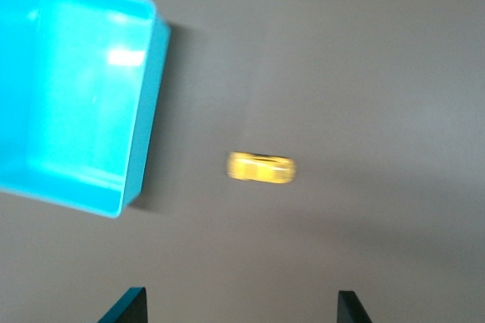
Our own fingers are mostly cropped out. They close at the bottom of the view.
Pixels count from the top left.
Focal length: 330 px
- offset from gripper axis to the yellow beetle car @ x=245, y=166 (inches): left by 0.9, then up by 2.4
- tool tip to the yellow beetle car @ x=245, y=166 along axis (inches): 16.9
